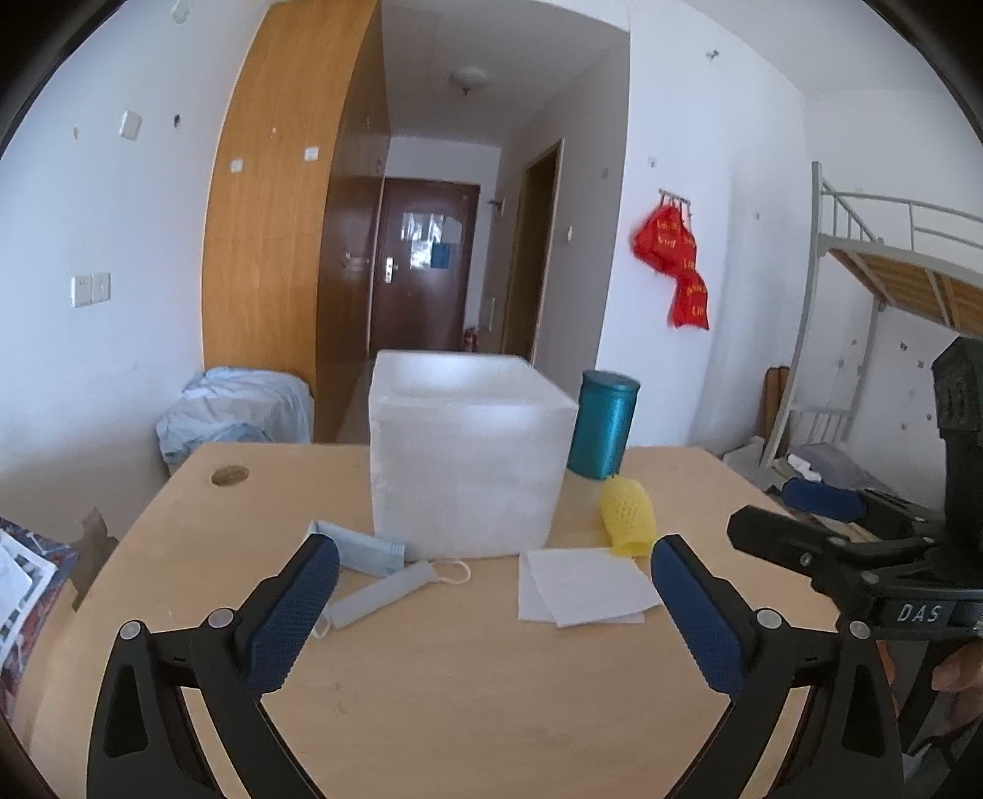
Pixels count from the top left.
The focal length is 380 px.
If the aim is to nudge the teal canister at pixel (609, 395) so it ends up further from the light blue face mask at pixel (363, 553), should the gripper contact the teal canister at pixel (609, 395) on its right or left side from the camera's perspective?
left

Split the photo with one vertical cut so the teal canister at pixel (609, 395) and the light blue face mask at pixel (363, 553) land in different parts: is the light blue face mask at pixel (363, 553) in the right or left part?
left

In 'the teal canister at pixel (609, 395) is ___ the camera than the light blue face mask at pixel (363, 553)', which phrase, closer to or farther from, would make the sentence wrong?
closer to

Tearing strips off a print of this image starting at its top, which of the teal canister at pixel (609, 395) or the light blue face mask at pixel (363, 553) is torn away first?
the teal canister

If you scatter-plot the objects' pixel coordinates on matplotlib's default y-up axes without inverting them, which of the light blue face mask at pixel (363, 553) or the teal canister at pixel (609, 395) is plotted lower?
the teal canister

